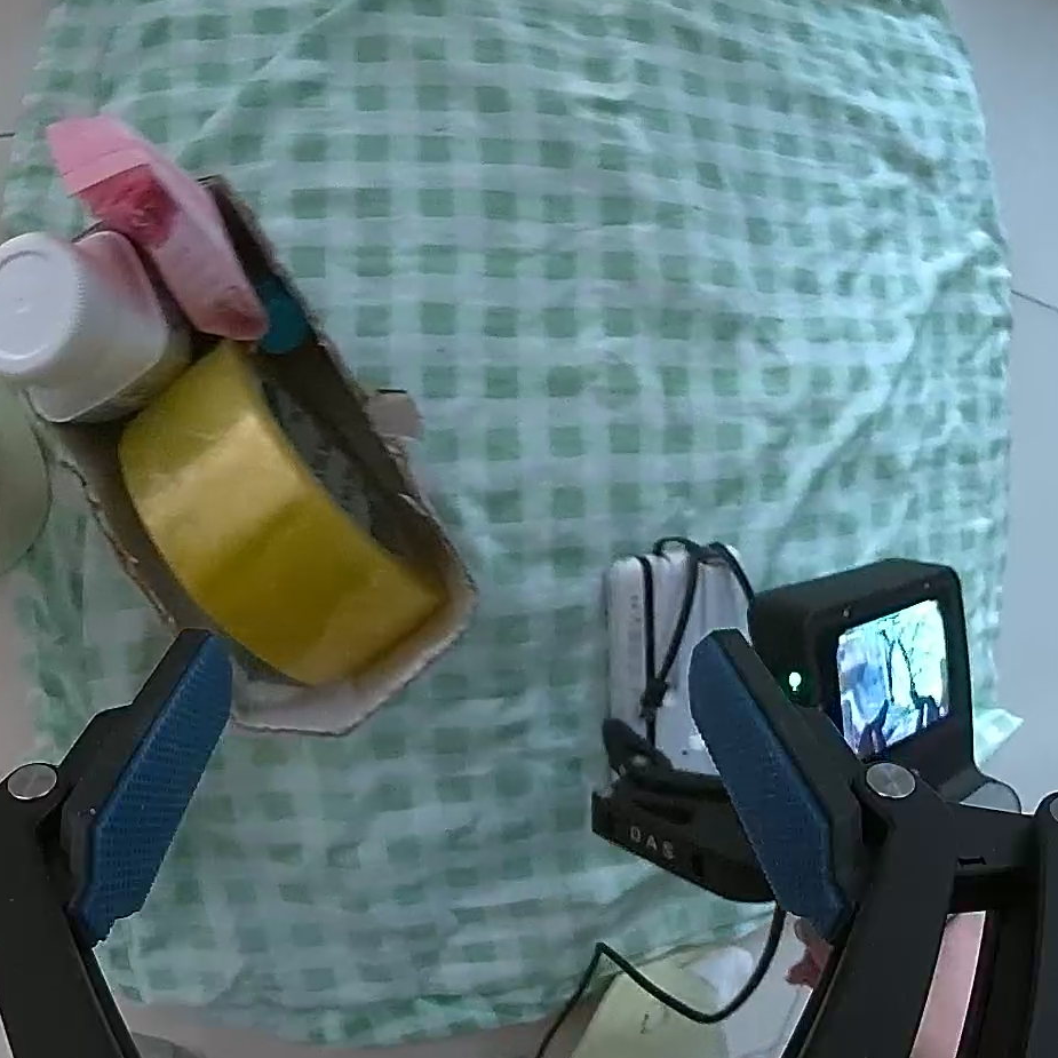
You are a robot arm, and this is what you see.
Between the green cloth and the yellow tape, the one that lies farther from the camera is the green cloth.
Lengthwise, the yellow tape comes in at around 4.1 inches.
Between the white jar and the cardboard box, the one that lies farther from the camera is the cardboard box.
